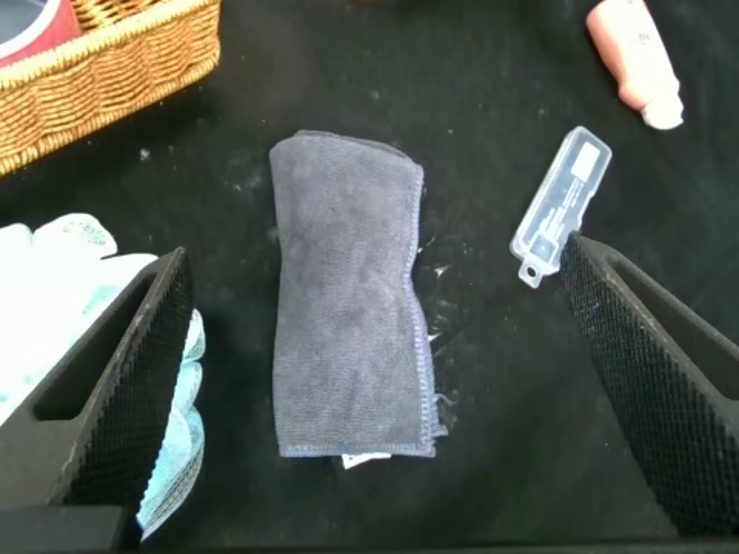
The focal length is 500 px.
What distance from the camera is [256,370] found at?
267mm

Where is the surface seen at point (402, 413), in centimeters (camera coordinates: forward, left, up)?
(26.3, -1.7, -7.1)

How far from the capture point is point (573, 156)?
1.262ft

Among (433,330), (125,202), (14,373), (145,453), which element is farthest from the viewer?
(433,330)

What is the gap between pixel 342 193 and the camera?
278 mm

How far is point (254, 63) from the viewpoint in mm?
325

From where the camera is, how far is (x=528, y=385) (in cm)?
32.0

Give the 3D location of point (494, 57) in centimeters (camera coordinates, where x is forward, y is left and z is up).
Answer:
(39.9, -9.9, 17.4)

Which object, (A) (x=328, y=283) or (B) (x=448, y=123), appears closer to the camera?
(A) (x=328, y=283)

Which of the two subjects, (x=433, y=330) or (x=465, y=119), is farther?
(x=465, y=119)

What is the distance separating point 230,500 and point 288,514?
30mm

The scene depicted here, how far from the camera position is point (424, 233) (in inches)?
12.94

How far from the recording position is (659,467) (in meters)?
0.09

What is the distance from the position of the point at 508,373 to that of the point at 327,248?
142mm

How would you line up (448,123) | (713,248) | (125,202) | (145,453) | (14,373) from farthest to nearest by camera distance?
(713,248)
(448,123)
(125,202)
(14,373)
(145,453)

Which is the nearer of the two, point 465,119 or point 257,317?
point 257,317

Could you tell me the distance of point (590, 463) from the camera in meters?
0.32

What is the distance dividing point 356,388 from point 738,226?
1.221 ft

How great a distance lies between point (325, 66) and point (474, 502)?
0.29 m

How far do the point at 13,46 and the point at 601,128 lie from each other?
1.315 ft

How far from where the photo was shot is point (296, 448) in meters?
0.25

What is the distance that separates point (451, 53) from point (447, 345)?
0.23 metres

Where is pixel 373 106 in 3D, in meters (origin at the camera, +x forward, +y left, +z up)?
(0.346, -0.002, 0.118)
